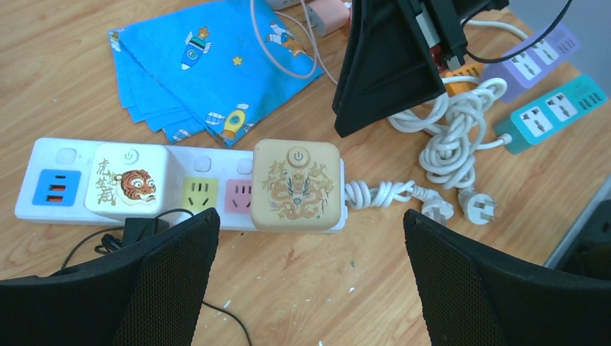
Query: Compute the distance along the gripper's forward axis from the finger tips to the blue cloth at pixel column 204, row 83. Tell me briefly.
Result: Close to 222 millimetres.
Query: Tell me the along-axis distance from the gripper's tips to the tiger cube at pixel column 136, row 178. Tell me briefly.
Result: Close to 67 millimetres.
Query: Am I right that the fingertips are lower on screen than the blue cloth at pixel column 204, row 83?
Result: Yes.
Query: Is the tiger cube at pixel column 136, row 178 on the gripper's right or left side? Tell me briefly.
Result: For the tiger cube at pixel column 136, row 178, it's left.
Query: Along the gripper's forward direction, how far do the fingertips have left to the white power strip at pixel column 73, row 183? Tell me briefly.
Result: About 91 millimetres.
